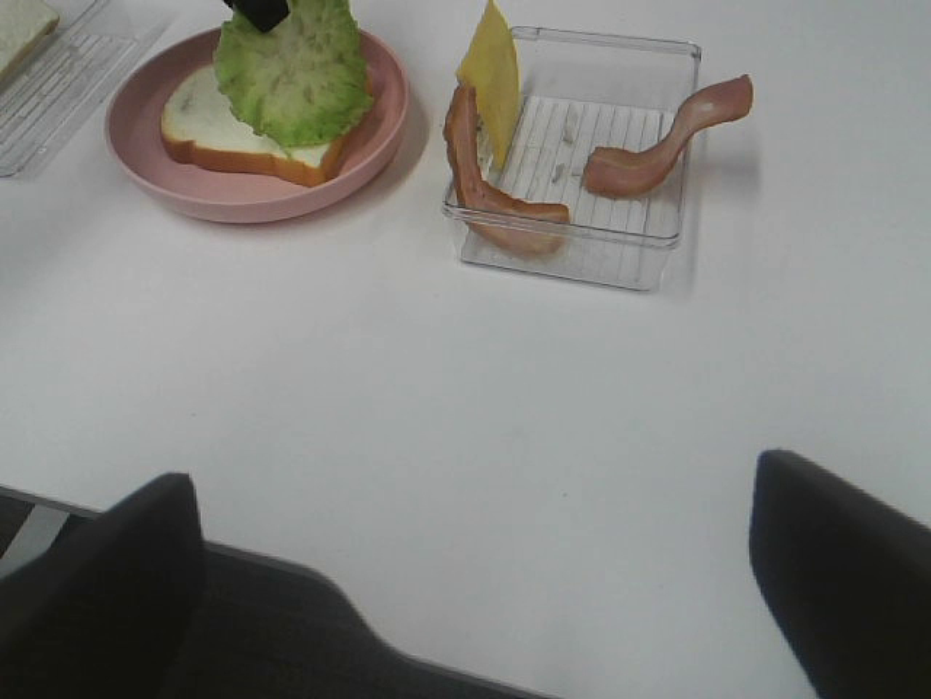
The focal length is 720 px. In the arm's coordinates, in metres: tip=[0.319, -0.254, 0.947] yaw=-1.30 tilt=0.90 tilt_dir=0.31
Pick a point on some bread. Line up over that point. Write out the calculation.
Bread: at (201, 134)
Spot straight below the gripper: (479, 660)
Gap right in the image ≈ -0.176 m
Gap up in the image ≈ 0.318 m
Image right, in the arm's axes = (cos(yaw), sin(yaw)) = (cos(-1.30), sin(-1.30)) = (0.267, -0.964)
Image up, in the arm's axes = (-sin(yaw), cos(yaw)) = (0.964, 0.267)
Move = gap right * image right + gap up * image up = -0.176 * (0.267, -0.964) + 0.318 * (0.964, 0.267) = (0.260, 0.255) m
New position = tip + move = (0.319, -0.254) + (0.260, 0.255) = (0.579, 0.001) m
Length of the move = sqrt(0.260^2 + 0.255^2) = 0.364 m
Lined up to begin with (within 0.02 m)? 0.364 >= 0.02, so no
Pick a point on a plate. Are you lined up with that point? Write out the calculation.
Plate: at (224, 197)
Spot straight below the gripper: (479, 660)
Gap right in the image ≈ -0.160 m
Gap up in the image ≈ 0.277 m
Image right, in the arm's axes = (cos(yaw), sin(yaw)) = (cos(-1.30), sin(-1.30)) = (0.267, -0.964)
Image up, in the arm's axes = (-sin(yaw), cos(yaw)) = (0.964, 0.267)
Move = gap right * image right + gap up * image up = -0.160 * (0.267, -0.964) + 0.277 * (0.964, 0.267) = (0.224, 0.228) m
New position = tip + move = (0.319, -0.254) + (0.224, 0.228) = (0.543, -0.026) m
Length of the move = sqrt(0.224^2 + 0.228^2) = 0.320 m
Lined up (within 0.02 m)? 0.320 >= 0.02, so no
